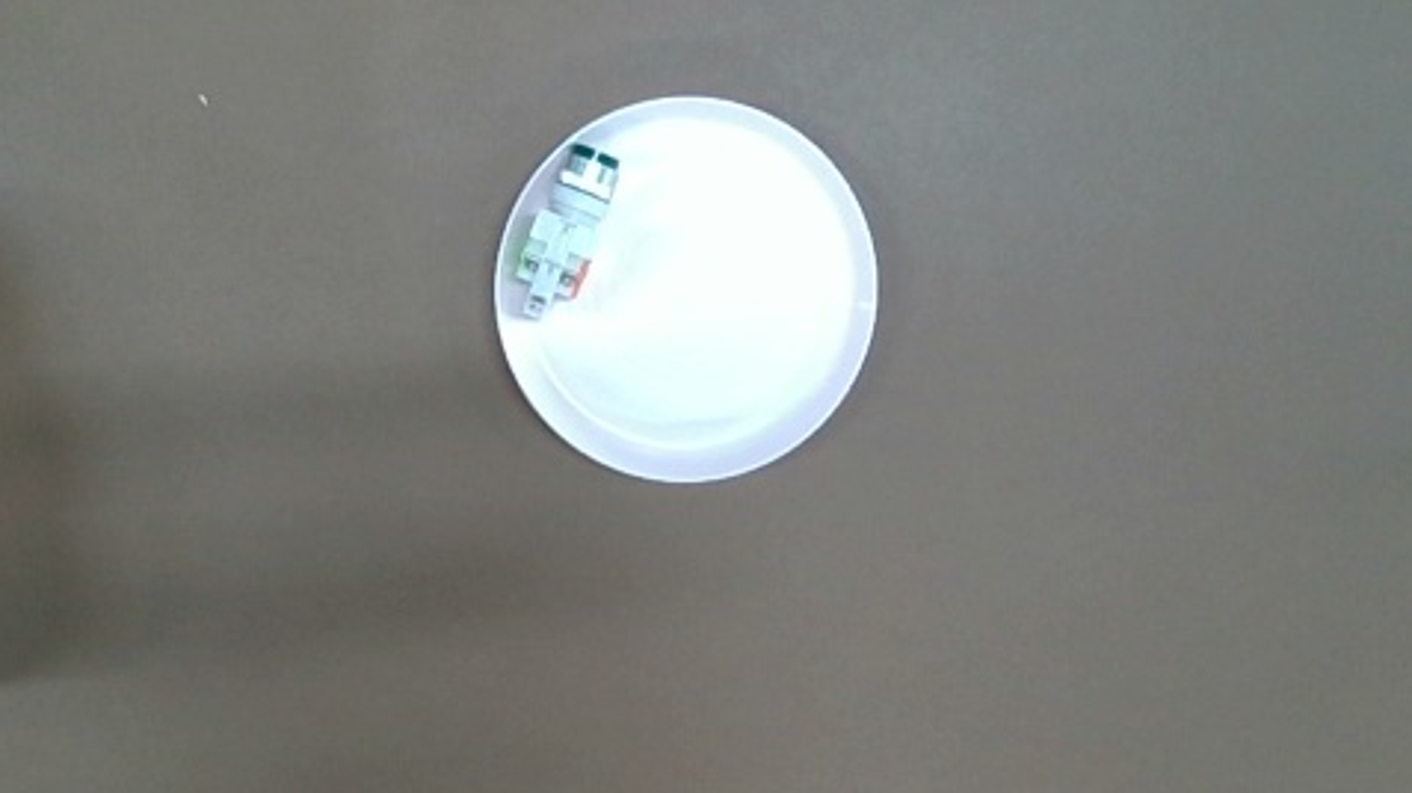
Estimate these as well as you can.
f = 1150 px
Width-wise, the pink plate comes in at 0.186 m.
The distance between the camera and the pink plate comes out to 0.577 m.
